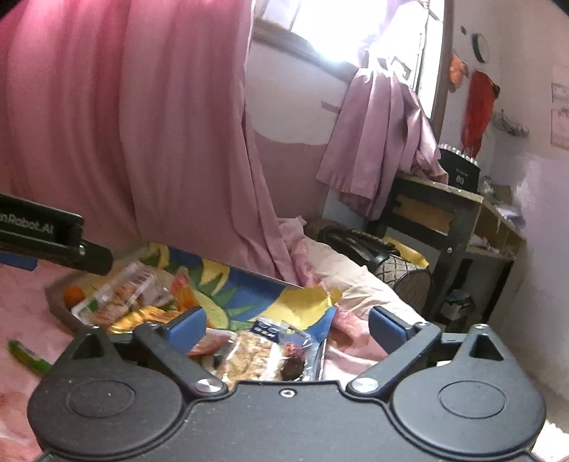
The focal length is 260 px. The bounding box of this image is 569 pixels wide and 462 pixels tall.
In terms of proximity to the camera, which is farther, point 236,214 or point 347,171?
point 347,171

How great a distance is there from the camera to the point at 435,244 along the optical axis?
0.67m

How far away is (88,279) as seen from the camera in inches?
12.52

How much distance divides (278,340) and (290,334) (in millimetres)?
28

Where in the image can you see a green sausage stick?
(28, 354)

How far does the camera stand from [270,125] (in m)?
0.63

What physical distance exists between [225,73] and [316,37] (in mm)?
408

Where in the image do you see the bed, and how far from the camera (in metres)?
(356, 280), 0.439 metres

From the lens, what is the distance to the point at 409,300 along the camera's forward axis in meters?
0.53

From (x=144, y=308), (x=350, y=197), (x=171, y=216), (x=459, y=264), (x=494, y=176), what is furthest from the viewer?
(x=494, y=176)

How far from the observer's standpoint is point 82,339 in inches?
2.58

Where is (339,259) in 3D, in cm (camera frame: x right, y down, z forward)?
(10.2, 2.8, 51.2)

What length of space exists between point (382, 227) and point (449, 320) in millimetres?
975

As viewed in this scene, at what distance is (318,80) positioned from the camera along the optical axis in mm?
644

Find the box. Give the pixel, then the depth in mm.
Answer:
[249, 280], 434 mm

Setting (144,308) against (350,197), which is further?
(350,197)

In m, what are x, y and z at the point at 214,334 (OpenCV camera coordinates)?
(-0.079, 0.097, 0.271)

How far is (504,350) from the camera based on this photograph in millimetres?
60

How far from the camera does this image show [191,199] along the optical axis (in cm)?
53.8

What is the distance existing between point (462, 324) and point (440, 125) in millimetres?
1245

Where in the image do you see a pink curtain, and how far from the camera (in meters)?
(142, 124), 0.421 meters
